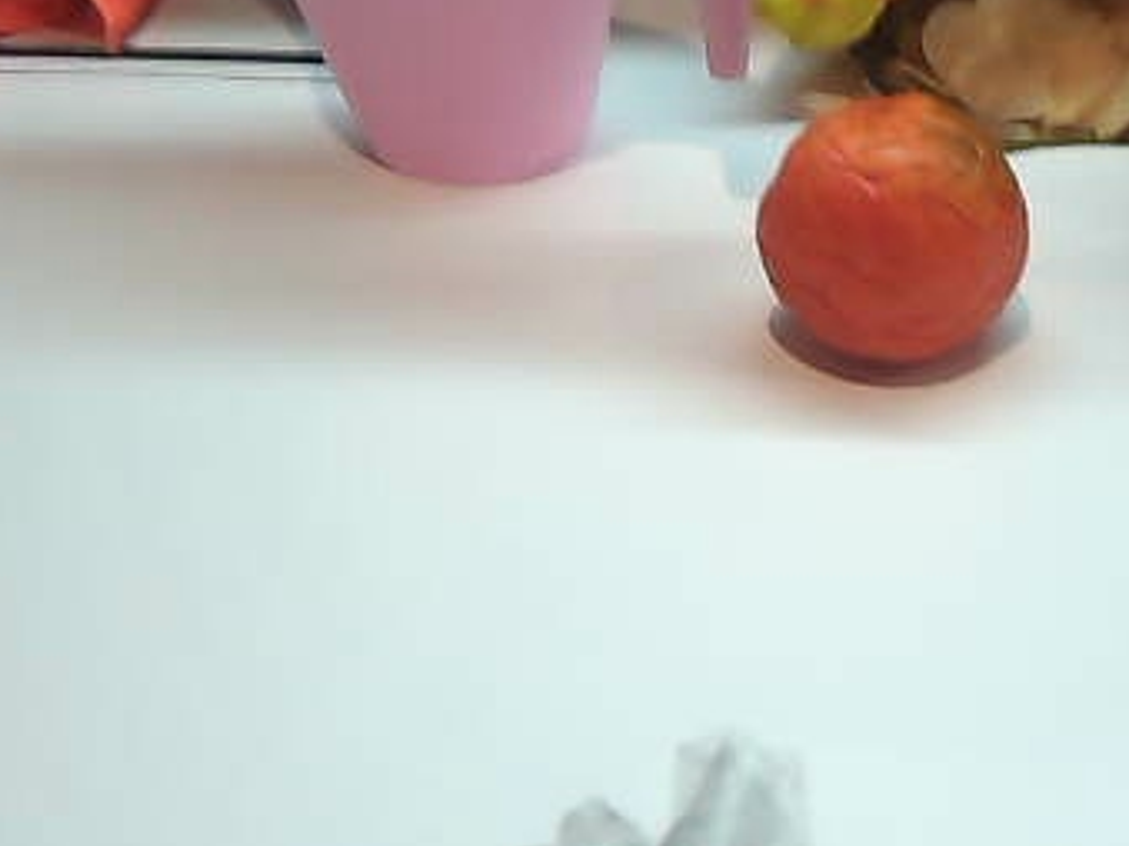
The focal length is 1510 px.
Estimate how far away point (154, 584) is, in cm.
36.0
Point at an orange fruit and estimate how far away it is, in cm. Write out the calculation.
Location: (890, 224)
Endpoints: (833, 110), (952, 348)
Apparent size = √((952 − 833)² + (348 − 110)²) = 266 px
Physical size ≈ 7.2 cm
Distance = focal length × physical size ÷ apparent size = 1510 × 7.2 ÷ 266 = 40.9 cm
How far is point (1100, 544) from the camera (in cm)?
35.8
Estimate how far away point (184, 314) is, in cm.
46.7
